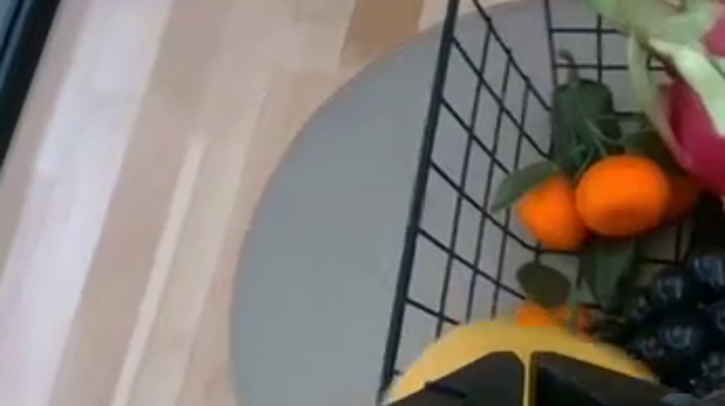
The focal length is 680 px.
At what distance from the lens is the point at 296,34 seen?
517 millimetres

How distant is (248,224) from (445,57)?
21.4 centimetres

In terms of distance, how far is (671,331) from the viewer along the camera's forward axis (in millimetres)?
251

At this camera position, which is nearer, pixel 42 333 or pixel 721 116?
pixel 721 116

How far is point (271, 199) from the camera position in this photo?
1.543ft

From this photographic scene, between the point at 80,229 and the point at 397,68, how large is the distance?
25.5cm

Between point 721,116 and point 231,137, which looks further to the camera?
point 231,137

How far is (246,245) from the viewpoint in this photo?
46.5 centimetres

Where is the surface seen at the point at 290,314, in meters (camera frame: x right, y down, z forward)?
(-0.044, 0.071, 0.435)

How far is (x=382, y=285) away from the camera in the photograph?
0.418m

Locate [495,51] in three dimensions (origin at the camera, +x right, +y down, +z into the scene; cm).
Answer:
(8.8, -9.9, 44.9)

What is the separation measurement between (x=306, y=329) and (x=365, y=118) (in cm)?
14.5

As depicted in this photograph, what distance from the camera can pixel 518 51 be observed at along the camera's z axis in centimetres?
44.1

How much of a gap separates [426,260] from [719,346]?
0.641 ft

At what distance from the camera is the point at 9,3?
24.34 inches

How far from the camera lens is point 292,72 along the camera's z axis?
1.661ft

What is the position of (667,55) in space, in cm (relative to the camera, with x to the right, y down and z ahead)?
(12.5, -6.1, 26.9)

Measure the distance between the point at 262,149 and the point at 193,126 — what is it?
62mm

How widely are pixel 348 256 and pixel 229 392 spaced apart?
114mm

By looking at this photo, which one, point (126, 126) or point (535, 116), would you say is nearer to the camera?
point (535, 116)

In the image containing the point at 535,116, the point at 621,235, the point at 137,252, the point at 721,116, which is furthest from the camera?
the point at 137,252

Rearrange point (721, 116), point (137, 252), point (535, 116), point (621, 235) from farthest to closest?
point (137, 252), point (535, 116), point (621, 235), point (721, 116)

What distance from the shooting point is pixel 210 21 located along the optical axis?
0.551 metres
